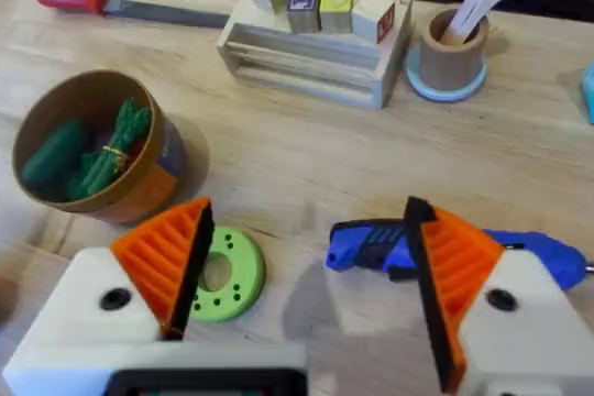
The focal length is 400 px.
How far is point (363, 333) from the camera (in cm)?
35.3
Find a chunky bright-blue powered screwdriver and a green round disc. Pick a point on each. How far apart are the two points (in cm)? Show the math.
Chunky bright-blue powered screwdriver: at (366, 241), depth ≈ 34.3 cm
Green round disc: at (220, 304), depth ≈ 36.5 cm
Offset across the image ≈ 14.2 cm
Depth offset = 36.5 - 34.3 = 2.2 cm
Straight-line distance = √(offset across the image² + depth offset²) = √(14.2² + 2.2²) = 14.4 cm
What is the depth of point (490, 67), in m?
0.425
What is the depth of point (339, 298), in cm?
36.8
